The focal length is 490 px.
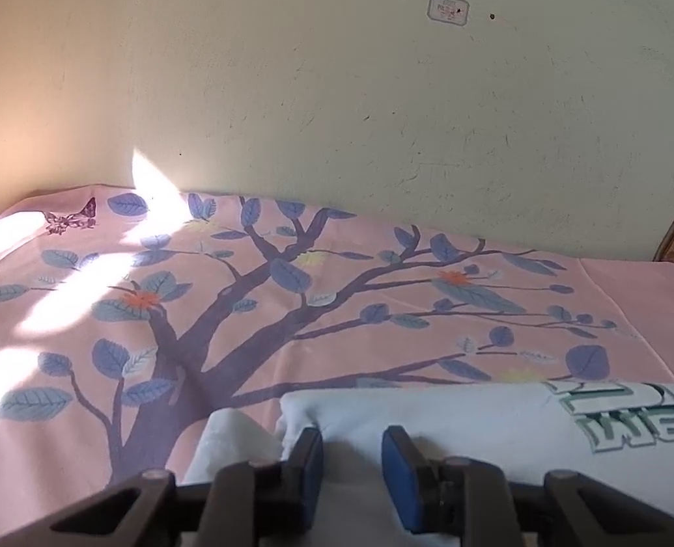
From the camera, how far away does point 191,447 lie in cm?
17.1

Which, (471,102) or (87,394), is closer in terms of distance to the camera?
(87,394)

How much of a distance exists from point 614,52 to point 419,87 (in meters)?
0.19

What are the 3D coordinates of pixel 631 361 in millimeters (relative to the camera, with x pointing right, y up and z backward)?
(188, -52, -266)

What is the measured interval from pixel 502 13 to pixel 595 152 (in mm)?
157

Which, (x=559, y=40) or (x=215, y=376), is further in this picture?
(x=559, y=40)

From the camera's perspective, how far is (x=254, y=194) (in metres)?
0.45

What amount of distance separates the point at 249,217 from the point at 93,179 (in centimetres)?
17.6

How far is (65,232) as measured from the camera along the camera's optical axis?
38.2cm

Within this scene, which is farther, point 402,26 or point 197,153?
point 197,153

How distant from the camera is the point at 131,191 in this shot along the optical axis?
445 mm

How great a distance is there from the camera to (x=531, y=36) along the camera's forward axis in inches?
14.53

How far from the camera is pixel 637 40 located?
356 millimetres

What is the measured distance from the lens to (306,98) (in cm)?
40.8

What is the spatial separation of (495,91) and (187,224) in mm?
296

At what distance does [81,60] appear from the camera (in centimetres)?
39.1

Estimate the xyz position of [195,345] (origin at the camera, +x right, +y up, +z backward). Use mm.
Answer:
(-73, -36, -240)

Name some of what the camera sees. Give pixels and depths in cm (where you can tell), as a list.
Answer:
- cream wall [346, 44]: 38.6 cm
- white T-shirt [639, 467]
- pink bedsheet [21, 402]: 18.2 cm
